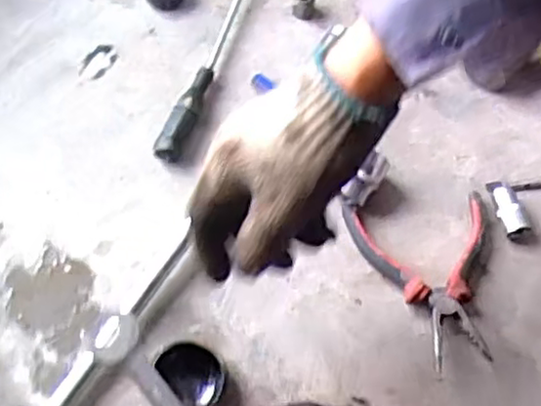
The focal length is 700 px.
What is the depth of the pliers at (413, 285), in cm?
55.0
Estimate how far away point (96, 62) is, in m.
0.670
